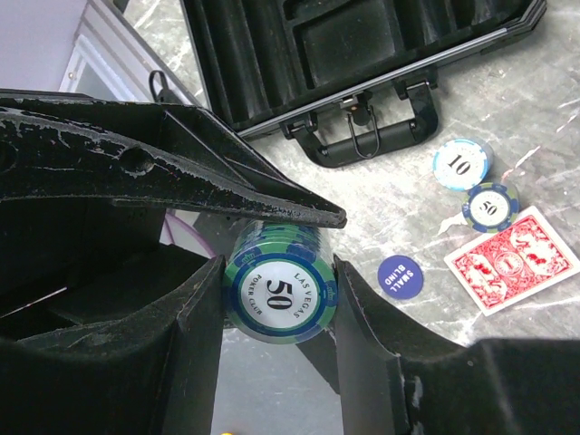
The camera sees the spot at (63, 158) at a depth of 9.9 centimeters.
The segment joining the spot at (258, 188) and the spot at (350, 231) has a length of 29.8 centimeters.
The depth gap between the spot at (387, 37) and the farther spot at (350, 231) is 6.9 centimeters.
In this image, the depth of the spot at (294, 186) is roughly 15.5 centimeters.
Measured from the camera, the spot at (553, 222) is 33.4 centimeters away.
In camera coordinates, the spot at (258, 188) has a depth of 14.8 centimeters.
